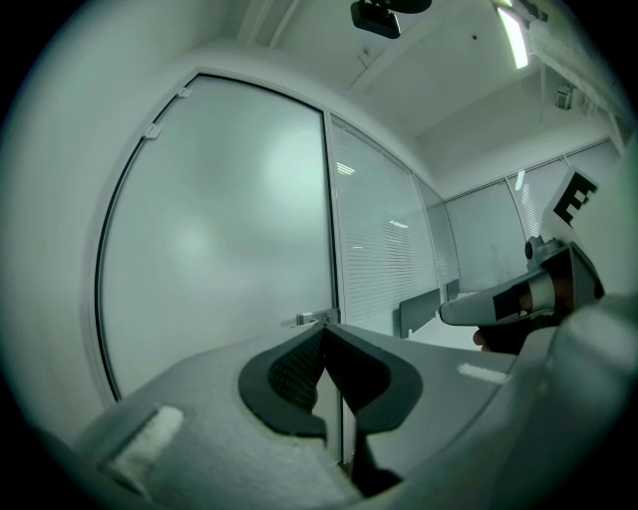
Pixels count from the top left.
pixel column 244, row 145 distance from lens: 52.6 cm.
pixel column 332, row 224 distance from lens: 68.6 cm.
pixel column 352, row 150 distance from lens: 94.4 cm.
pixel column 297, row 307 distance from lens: 52.6 cm.
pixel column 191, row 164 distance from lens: 40.3 cm.
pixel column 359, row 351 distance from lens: 6.8 cm.
